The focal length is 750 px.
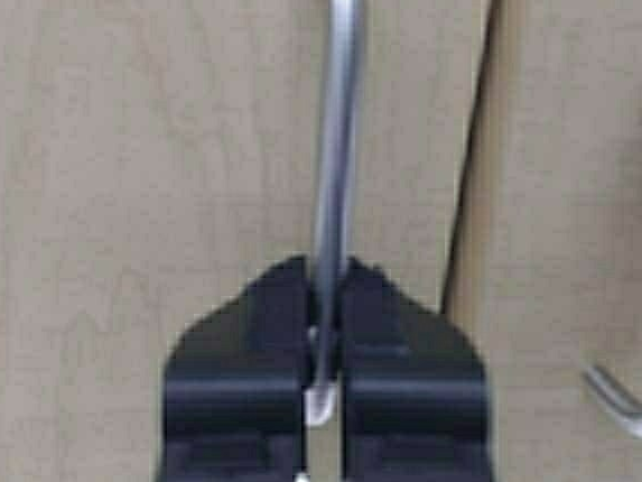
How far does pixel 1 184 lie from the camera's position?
21.6 cm

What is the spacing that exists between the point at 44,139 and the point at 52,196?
0.056ft

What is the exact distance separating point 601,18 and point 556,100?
0.03 metres

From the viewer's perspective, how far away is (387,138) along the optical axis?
0.755 ft

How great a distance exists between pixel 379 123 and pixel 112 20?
0.08m

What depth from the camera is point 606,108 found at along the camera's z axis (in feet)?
0.78

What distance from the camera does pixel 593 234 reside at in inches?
10.12

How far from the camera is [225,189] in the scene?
232mm

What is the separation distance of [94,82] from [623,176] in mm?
171

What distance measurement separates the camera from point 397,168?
0.771ft

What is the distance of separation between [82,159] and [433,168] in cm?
10.6

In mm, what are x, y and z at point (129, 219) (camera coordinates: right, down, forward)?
(-58, -7, 228)

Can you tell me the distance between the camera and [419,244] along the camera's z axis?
0.807ft

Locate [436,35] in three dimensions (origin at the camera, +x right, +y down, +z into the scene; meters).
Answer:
(0.034, -0.060, 0.219)

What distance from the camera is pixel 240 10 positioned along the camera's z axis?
0.688ft

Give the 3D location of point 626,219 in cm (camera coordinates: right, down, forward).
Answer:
(10.6, -0.8, 25.6)

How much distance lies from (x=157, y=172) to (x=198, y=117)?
21mm

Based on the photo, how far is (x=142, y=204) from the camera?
0.752ft
